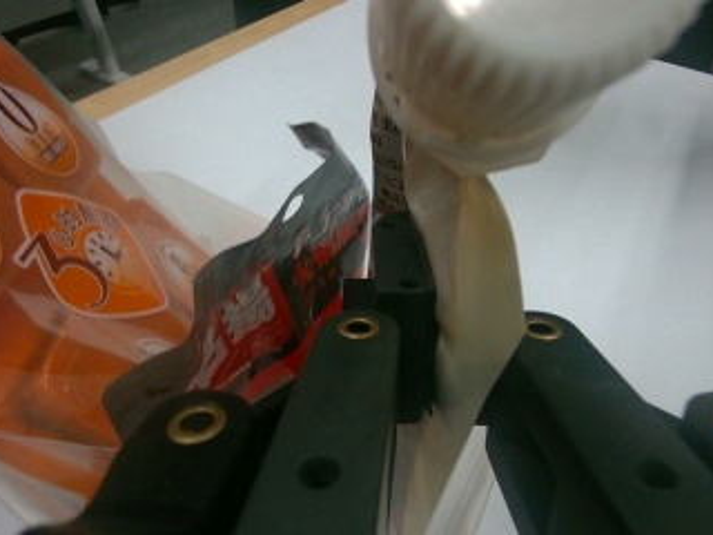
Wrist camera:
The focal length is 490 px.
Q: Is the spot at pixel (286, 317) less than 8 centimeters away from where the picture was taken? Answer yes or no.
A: No
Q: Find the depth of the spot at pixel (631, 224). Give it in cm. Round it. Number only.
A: 33
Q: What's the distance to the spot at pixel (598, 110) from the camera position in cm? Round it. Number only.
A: 43
